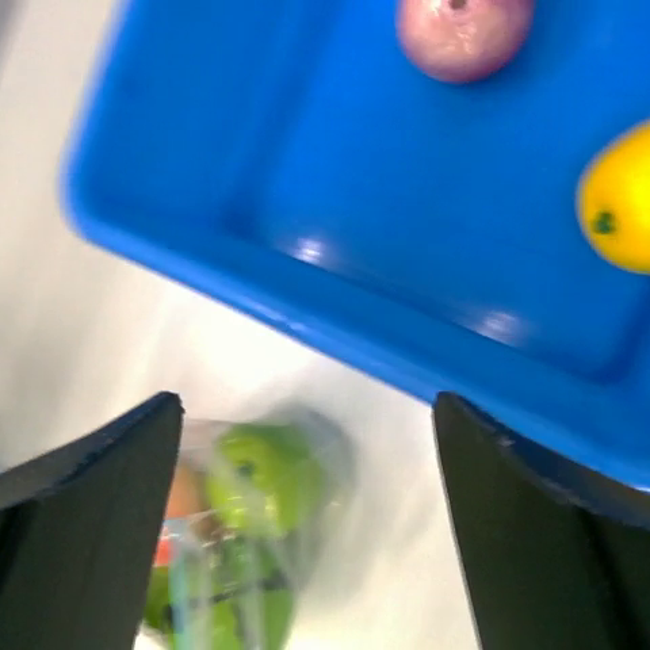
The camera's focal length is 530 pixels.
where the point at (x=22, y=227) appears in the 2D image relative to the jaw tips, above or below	above
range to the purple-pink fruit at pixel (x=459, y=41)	0.302 m
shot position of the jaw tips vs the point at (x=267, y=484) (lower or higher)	higher
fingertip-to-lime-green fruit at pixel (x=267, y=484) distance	0.199 m
